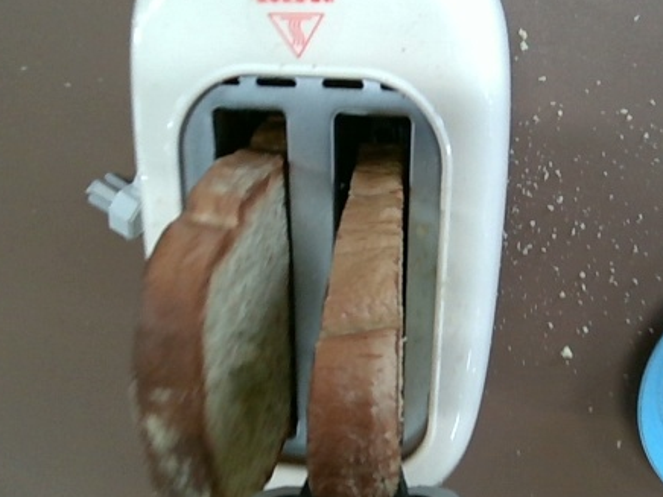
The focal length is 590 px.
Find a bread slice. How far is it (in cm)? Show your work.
Location: (356, 377)
Opposite edges: (317, 350), (401, 351)
Apparent size = √((401 − 317)² + (351 − 350)²) = 84 px
Real size ≈ 1.8 cm
Depth = focal length × real size ÷ apparent size = 590 × 1.8 ÷ 84 = 12.6 cm
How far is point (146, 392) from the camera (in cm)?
14.3
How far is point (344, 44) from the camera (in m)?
0.180
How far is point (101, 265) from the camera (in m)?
0.399
